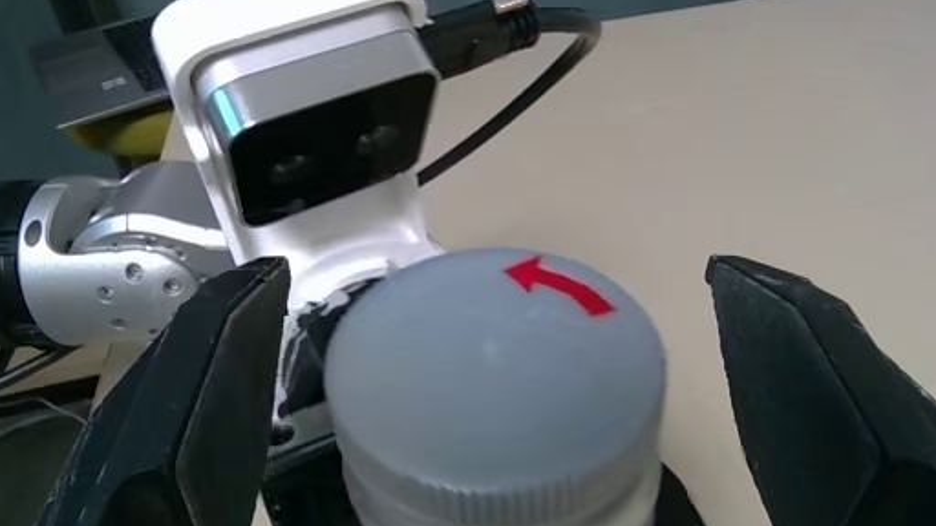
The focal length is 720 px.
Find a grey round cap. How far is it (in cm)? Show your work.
Location: (523, 333)
Opposite edges: (328, 391), (664, 391)
Size in pixels = 664 − 328 = 336 px
Actual size ≈ 5.1 cm
Distance = focal length × actual size ÷ size in pixels = 720 × 5.1 ÷ 336 = 10.9 cm
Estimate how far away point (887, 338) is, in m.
0.35
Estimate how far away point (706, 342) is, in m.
0.36
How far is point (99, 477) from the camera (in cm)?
7.2
